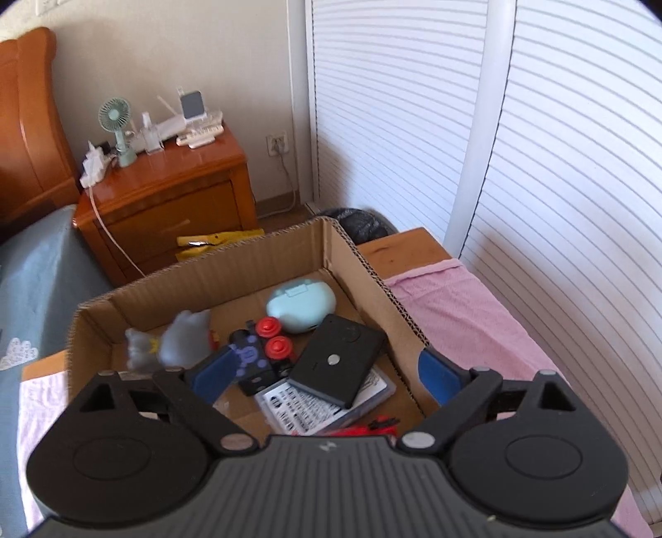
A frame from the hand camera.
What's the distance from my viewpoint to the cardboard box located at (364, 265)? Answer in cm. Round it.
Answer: 23 cm
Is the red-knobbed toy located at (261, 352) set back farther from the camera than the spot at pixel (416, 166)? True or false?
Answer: False
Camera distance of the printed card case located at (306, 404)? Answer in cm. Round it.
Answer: 20 cm
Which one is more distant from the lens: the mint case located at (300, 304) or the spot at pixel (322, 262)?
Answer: The spot at pixel (322, 262)
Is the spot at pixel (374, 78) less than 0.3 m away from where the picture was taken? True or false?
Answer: False
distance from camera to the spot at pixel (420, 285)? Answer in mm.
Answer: 309 mm
